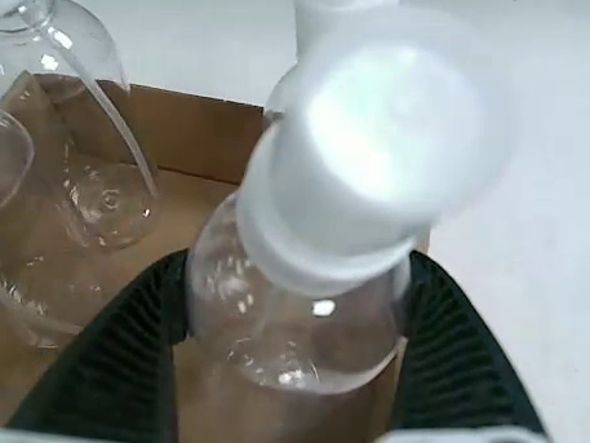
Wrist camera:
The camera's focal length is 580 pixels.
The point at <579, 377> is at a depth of 227 mm.
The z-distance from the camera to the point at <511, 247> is 259 mm.
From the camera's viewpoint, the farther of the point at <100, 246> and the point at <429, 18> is the point at <429, 18>.
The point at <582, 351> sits 233 mm from the camera.
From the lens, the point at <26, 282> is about 238 mm away.
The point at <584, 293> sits 248 mm from the camera.
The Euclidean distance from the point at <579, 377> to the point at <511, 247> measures 60 mm.
